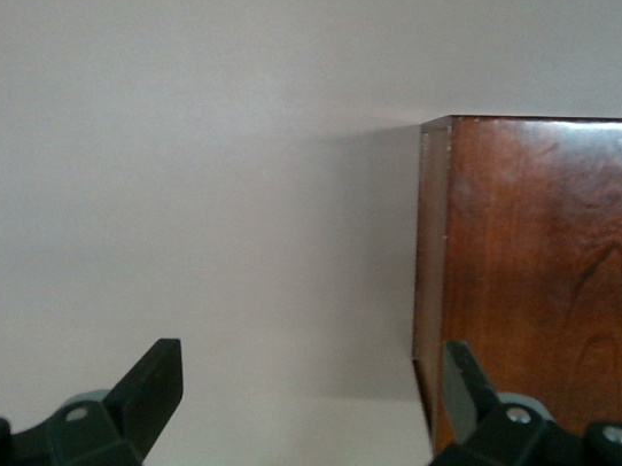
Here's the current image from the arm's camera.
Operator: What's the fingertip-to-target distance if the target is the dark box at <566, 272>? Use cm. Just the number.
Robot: 33.0
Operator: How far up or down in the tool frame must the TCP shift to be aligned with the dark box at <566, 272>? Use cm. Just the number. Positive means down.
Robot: 3.1
